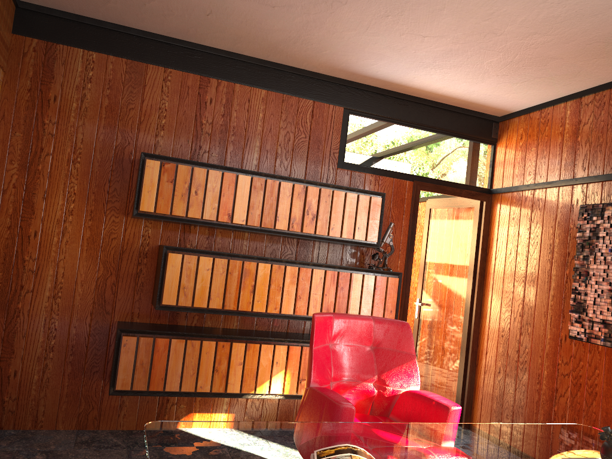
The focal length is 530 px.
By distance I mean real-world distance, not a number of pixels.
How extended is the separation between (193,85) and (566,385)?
125 inches

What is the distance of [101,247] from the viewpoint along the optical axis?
337 centimetres

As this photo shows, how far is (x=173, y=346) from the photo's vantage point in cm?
320

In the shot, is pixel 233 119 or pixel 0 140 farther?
pixel 233 119

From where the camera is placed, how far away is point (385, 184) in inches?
160

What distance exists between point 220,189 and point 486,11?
1.81 m

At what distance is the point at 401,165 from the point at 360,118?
19.4 inches

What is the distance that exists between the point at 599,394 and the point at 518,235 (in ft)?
4.18

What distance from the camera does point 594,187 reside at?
344 cm

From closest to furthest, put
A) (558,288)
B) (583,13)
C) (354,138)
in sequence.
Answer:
(583,13)
(558,288)
(354,138)

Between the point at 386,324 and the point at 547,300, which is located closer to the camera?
the point at 386,324

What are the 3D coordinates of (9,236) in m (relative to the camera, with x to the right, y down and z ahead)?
(-1.79, 0.04, 3.20)

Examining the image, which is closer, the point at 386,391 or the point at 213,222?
the point at 386,391

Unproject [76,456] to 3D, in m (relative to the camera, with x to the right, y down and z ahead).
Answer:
(-1.26, 1.25, 2.92)

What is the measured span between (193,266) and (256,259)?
0.40 m

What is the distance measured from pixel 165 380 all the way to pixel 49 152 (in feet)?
5.16

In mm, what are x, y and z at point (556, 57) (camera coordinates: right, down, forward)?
(1484, -1020, 3137)

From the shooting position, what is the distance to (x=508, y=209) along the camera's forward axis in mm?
4175

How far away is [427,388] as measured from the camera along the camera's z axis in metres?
4.69

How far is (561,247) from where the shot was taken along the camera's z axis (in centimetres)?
363

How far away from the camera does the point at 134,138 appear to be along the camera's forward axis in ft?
11.3

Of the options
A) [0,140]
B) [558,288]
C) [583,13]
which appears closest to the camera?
[583,13]

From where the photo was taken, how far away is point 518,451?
1.86m
